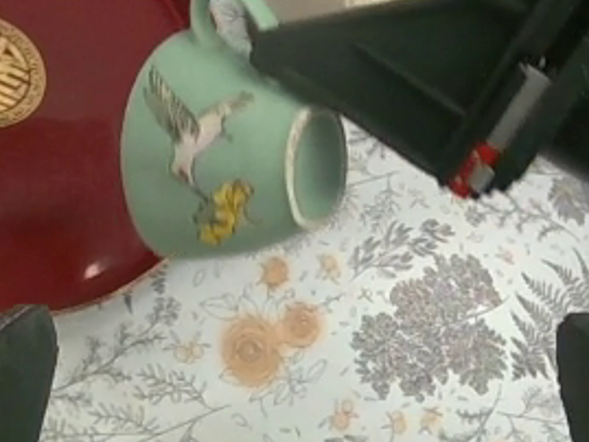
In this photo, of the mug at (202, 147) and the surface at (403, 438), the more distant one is the surface at (403, 438).
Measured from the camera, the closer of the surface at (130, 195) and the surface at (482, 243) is the surface at (130, 195).
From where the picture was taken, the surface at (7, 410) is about 0.128 meters away.
